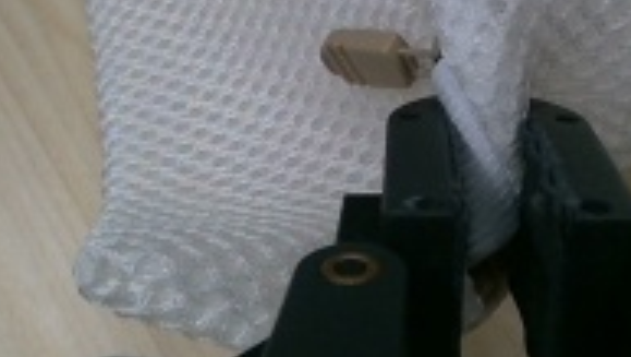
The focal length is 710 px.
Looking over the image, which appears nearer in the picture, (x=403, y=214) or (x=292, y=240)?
(x=403, y=214)

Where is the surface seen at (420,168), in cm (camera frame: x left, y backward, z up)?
(-1.1, -7.6, 0.1)

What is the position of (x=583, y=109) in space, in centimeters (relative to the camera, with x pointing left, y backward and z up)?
(-3.6, -9.2, 0.9)

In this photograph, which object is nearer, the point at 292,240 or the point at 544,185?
the point at 544,185

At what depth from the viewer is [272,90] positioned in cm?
12.0

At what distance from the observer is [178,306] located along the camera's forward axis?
0.095m

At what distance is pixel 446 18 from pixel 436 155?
19 mm

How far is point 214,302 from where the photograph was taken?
0.093 m

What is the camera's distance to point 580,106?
92 millimetres

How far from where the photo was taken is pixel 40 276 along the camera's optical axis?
0.155 meters

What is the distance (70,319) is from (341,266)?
0.098m

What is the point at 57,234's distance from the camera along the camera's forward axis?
15.8 centimetres

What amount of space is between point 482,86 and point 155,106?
0.221 ft

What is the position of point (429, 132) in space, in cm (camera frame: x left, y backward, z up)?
(-1.4, -8.3, 0.5)

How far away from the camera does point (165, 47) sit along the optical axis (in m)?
0.138

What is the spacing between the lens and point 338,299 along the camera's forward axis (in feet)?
0.209

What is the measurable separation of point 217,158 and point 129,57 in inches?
1.39

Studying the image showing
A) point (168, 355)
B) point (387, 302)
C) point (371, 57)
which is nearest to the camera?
point (387, 302)

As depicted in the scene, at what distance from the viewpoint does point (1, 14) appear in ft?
0.602

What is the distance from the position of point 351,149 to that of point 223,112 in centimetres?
2.6

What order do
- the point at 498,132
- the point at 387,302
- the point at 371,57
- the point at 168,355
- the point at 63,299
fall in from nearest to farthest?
1. the point at 387,302
2. the point at 498,132
3. the point at 371,57
4. the point at 168,355
5. the point at 63,299

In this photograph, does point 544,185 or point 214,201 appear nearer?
point 544,185

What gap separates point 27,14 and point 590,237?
0.158 metres
